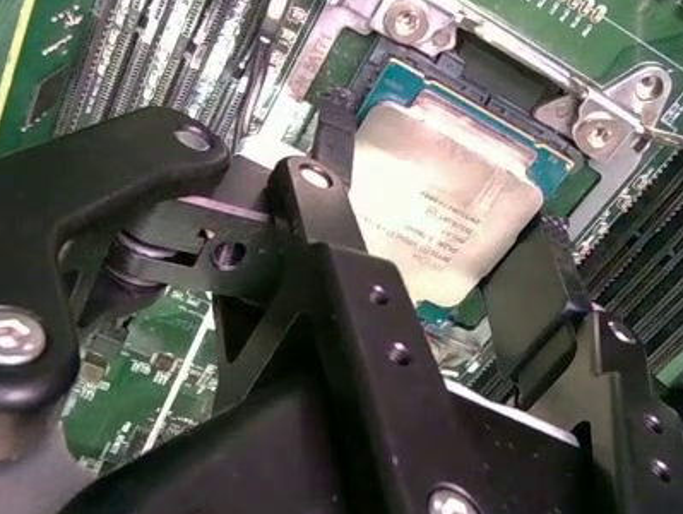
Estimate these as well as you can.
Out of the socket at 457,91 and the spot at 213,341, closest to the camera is the socket at 457,91.
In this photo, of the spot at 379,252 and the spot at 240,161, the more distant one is the spot at 379,252.
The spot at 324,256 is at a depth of 8.8 cm.
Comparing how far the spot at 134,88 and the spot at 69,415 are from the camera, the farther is the spot at 69,415.
